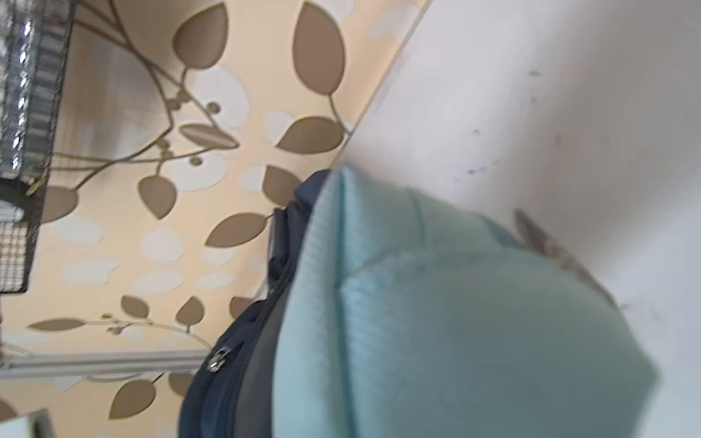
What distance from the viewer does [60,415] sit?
0.815m

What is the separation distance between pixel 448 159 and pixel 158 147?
0.405 meters

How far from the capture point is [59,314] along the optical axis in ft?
2.514

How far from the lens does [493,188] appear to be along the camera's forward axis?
1.165 feet

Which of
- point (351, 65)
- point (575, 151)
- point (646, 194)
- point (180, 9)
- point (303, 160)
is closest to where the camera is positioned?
point (646, 194)

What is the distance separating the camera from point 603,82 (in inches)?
11.35

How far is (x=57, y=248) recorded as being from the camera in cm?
66.2

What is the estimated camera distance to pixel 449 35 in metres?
0.442

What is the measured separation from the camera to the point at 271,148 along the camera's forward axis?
62.4 centimetres

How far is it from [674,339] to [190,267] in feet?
2.412

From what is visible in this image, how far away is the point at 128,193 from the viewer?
621 mm

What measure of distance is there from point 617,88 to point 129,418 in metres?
1.025

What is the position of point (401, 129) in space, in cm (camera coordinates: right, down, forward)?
(6.7, -10.0, 48.6)

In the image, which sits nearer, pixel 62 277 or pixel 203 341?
pixel 62 277

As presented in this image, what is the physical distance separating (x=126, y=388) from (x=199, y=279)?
0.342 meters

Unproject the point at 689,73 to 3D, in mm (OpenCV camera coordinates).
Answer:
(222, -88, 241)

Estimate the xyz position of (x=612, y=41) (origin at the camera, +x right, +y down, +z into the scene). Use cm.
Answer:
(20.0, -12.4, 28.8)

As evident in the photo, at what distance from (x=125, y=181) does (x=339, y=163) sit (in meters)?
0.308

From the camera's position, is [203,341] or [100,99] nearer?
[100,99]

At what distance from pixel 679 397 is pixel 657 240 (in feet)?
0.305

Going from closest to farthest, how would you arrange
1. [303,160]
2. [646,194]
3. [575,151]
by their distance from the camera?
[646,194], [575,151], [303,160]

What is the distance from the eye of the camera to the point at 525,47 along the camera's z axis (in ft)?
1.164

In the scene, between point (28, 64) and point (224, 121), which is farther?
point (224, 121)
